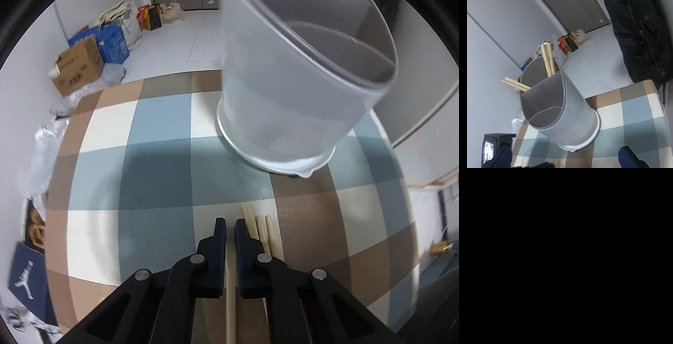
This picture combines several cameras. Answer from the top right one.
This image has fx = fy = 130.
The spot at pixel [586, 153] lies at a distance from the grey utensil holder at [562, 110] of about 11.7 cm.
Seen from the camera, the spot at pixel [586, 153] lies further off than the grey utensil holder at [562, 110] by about 4.1 cm.
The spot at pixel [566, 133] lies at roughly 20.9 cm from the camera.
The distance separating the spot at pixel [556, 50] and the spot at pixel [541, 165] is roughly 149.4 cm.
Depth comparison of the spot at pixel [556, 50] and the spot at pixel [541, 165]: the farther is the spot at pixel [556, 50].
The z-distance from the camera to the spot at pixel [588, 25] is 229.9 cm.
